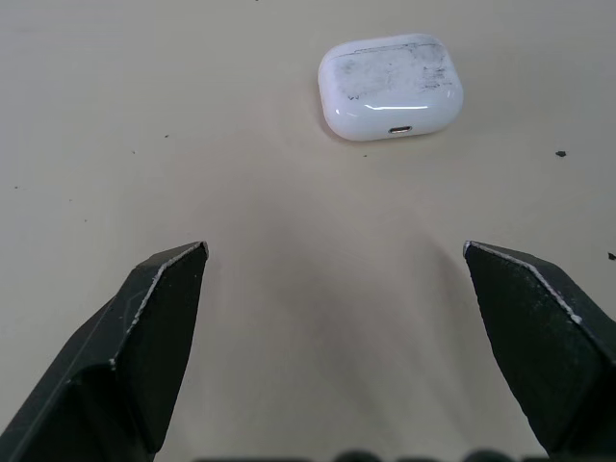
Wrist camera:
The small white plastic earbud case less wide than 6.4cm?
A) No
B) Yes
B) Yes
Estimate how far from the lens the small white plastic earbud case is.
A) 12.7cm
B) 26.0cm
A) 12.7cm
